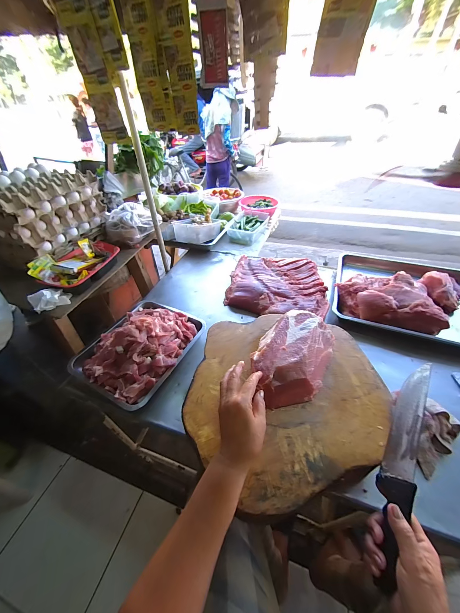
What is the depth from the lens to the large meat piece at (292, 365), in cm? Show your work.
Edges: (292, 310), (292, 405)
Real span across the line of sight ≈ 20.2 cm
Span in pixels = 405 - 310 = 95 px
Focal length ≈ 230 px
Depth = focal length · real span / span in pixels = 230 · 20.2 / 95 = 48.9 cm
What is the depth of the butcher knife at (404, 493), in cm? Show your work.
Edges: (414, 371), (386, 595)
Real span across the line of sight ≈ 35.7 cm
Span in pixels = √((414 - 386)² + (595 - 371)²) = 226 px
Depth = focal length · real span / span in pixels = 230 · 35.7 / 226 = 36.3 cm
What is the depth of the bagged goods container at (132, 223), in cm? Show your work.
Edges: (105, 225), (153, 225)
Real span across the line of sight ≈ 17.5 cm
Span in pixels = 153 - 105 = 48 px
Depth = focal length · real span / span in pixels = 230 · 17.5 / 48 = 83.9 cm
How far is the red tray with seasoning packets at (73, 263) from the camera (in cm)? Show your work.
Edges: (37, 282), (119, 247)
Real span across the line of sight ≈ 26.3 cm
Span in pixels = √((119 - 37)² + (282 - 247)²) = 89 px
Depth = focal length · real span / span in pixels = 230 · 26.3 / 89 = 68.0 cm
